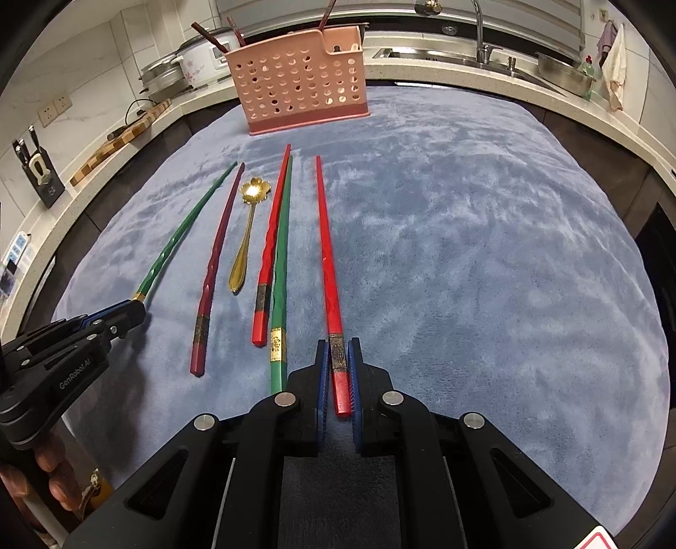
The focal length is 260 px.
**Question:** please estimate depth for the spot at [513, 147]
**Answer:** Close to 22.8cm.

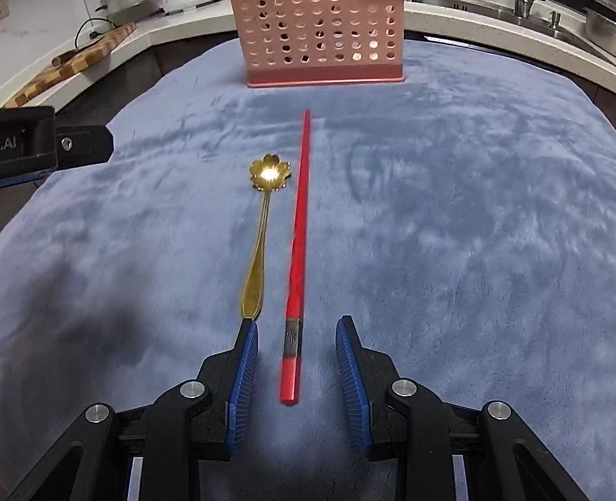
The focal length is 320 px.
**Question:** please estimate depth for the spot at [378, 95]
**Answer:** Close to 29.5cm.

